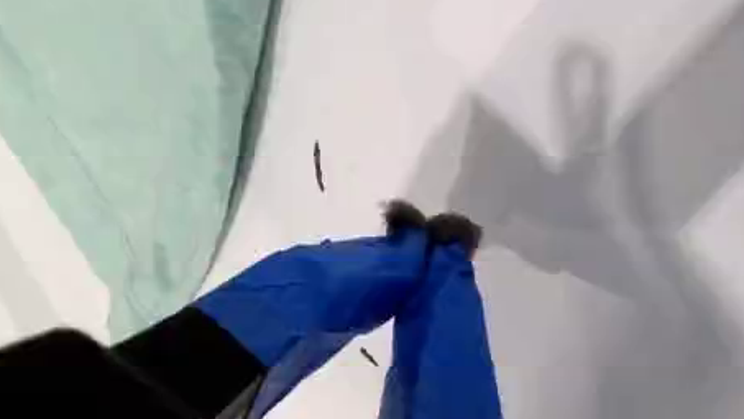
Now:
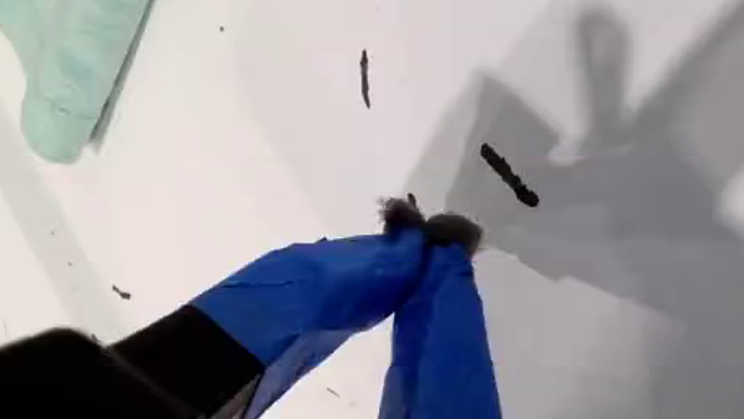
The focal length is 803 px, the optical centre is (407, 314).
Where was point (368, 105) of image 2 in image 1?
[323, 189]
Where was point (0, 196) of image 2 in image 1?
out of view
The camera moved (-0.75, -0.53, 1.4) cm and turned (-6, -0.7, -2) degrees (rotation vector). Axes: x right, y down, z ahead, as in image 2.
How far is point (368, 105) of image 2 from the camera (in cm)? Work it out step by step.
In image 1: (323, 189)
Lens distortion: small
Without the rotation = (323, 189) rotated by (6, 0.7, 2) degrees = (337, 99)
Shift in x = 337 − 368 = -31 px
Pixels from centre = 337 − 407 = -70 px
Depth = (focal length × move right − pixels from centre × move ahead) ÷ shift = (803 × (-0.75) − (-70) × 1.4) ÷ (-31) = (-602.25 − (-98)) ÷ (-31) = -504.25 ÷ (-31) = 16.3 cm
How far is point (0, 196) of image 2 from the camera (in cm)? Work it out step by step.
In image 1: out of view, so can't triangulate
Depth ≈ 30.6 cm
